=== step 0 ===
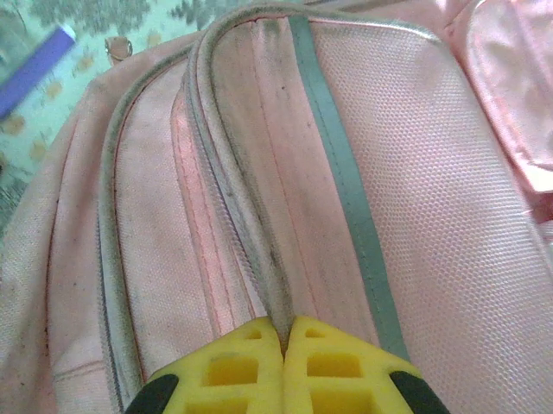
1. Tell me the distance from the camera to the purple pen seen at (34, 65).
11.1 in
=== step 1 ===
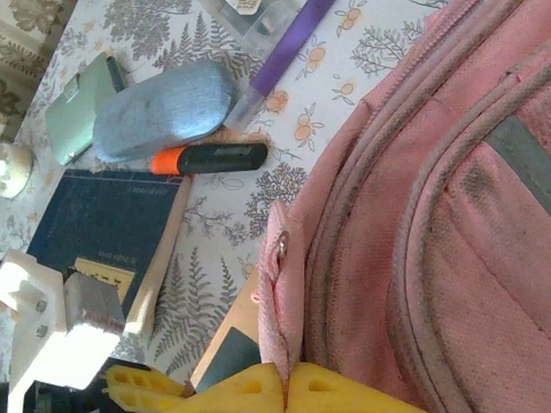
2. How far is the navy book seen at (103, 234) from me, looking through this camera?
15.5 in
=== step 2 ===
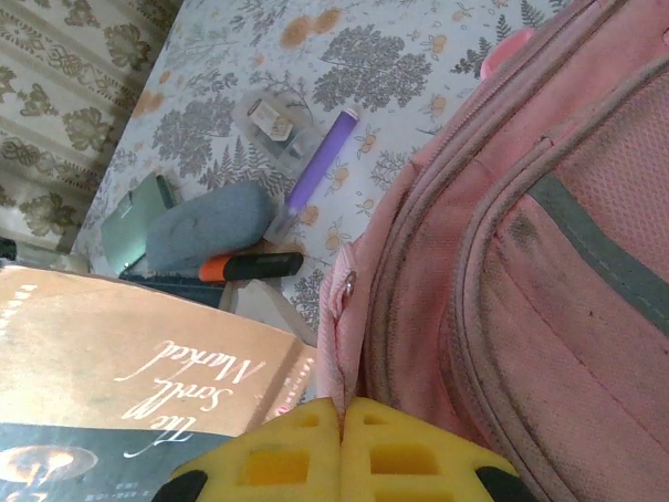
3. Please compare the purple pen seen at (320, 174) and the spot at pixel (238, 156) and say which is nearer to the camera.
the purple pen seen at (320, 174)
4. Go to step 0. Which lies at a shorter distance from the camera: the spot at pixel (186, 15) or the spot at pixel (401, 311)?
the spot at pixel (401, 311)
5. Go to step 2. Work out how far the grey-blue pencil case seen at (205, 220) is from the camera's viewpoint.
15.5 in
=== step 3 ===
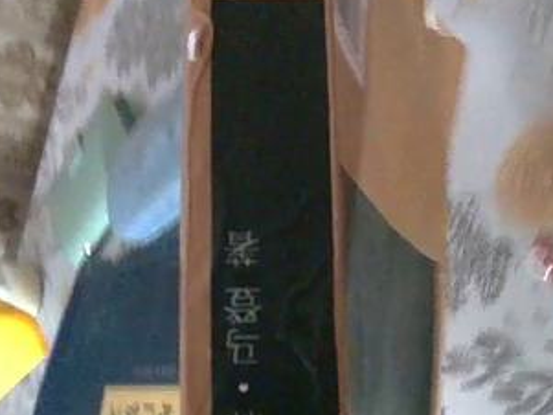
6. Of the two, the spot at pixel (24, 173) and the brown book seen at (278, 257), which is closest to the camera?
the brown book seen at (278, 257)
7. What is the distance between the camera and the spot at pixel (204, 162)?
2.5 in
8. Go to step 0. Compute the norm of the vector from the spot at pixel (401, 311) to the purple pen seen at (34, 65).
13.3 in
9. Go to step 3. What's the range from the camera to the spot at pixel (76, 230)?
19.4 in
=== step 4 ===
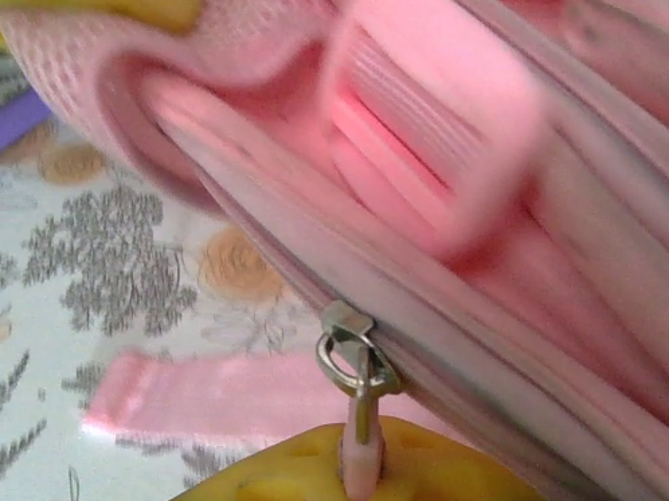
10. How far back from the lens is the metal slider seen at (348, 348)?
2.8 in
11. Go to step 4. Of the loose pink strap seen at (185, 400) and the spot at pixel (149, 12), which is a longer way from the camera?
the loose pink strap seen at (185, 400)
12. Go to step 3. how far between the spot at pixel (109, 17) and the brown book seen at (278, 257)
22.6 in
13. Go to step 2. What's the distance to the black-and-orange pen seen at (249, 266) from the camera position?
14.7 in
